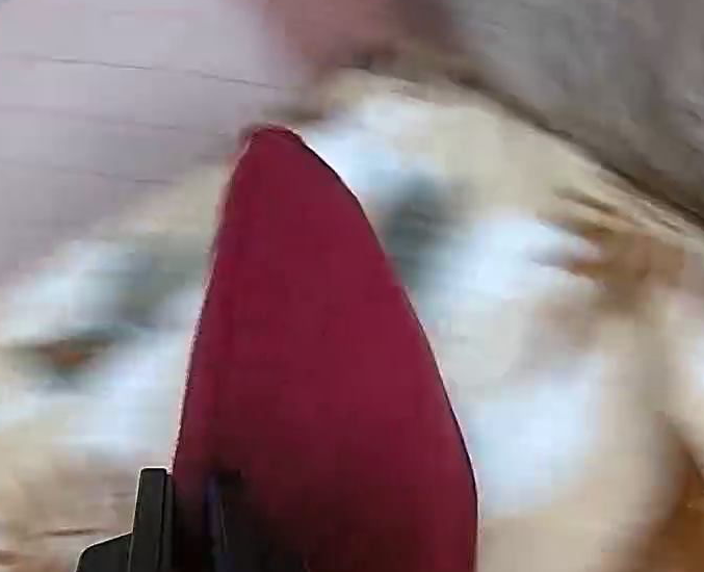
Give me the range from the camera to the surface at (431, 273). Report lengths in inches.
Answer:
12.1 in
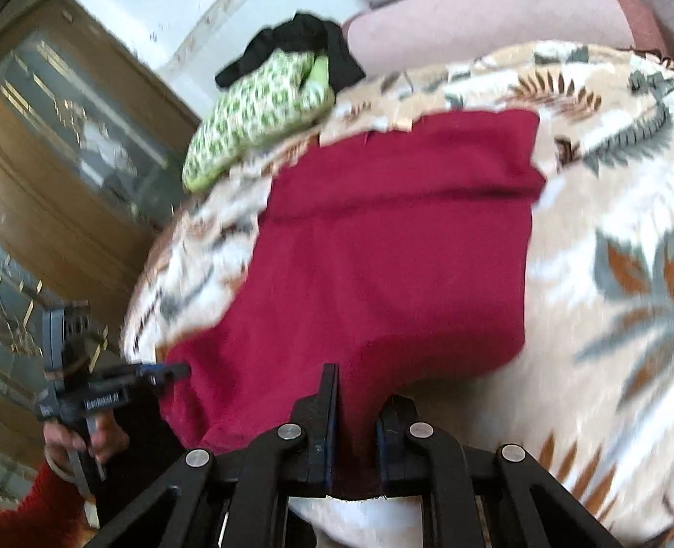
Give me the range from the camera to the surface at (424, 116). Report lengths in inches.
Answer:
15.7 in
